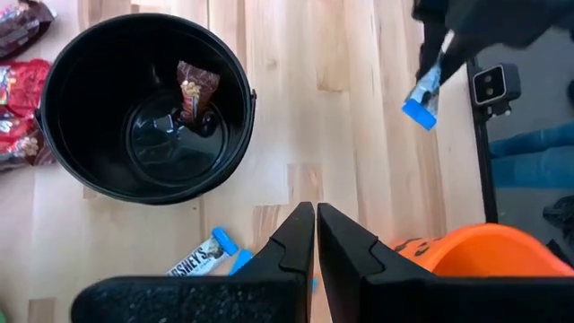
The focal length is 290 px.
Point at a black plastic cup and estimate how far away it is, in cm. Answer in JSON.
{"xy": [144, 160], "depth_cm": 31.6}
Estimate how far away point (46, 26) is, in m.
0.306
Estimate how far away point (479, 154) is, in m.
0.408
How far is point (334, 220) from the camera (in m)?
0.088
